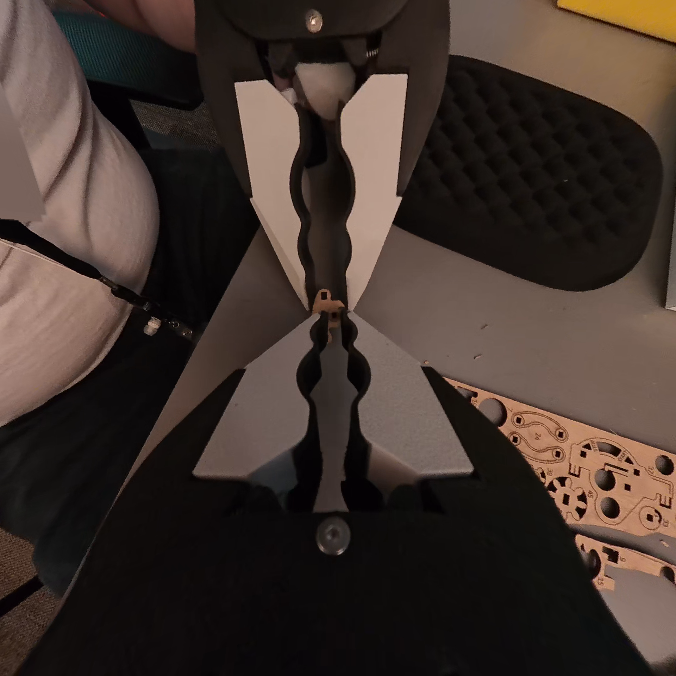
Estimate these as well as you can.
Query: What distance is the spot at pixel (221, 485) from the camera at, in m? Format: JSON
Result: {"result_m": 0.062}
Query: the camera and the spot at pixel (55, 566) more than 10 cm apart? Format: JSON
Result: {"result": true}
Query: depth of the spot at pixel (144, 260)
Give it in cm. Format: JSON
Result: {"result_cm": 27.1}
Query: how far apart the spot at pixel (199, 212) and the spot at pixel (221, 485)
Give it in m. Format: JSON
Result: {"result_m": 0.329}
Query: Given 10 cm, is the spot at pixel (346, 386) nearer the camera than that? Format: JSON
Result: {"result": false}
